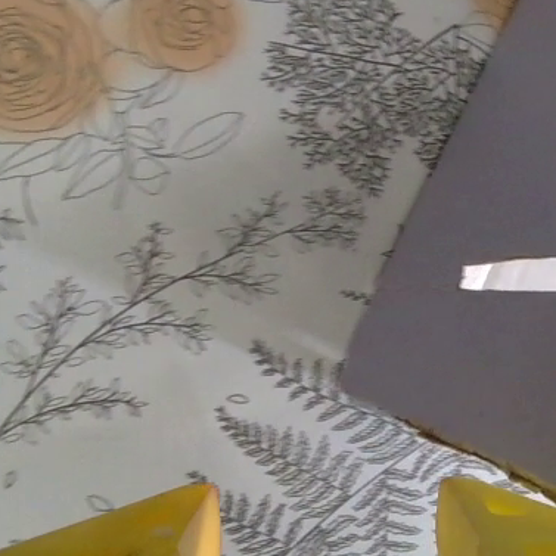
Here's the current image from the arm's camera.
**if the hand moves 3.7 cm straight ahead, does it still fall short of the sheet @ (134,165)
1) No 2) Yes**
2

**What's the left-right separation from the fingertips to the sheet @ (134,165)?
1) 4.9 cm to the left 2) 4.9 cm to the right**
1

